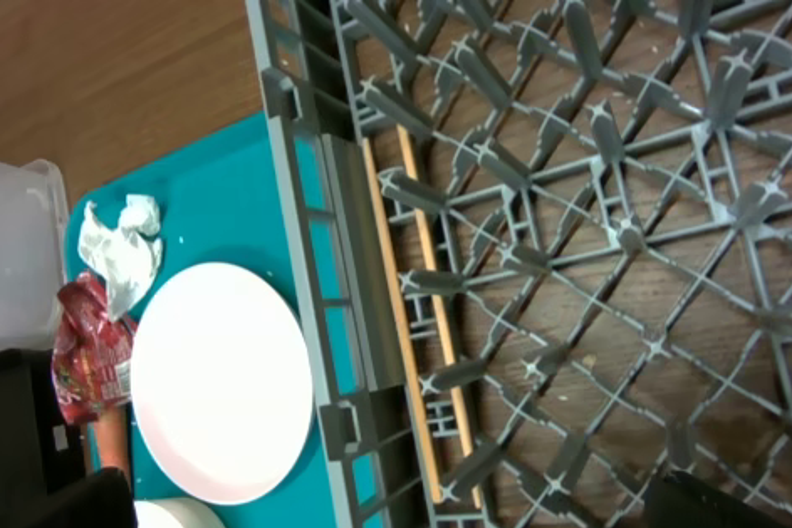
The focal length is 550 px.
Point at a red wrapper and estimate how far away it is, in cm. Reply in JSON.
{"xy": [91, 349], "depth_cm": 48.5}
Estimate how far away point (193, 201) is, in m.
0.459
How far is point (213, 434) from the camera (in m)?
0.444
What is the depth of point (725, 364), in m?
0.279
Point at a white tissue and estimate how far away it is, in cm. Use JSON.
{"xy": [121, 257], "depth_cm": 45.8}
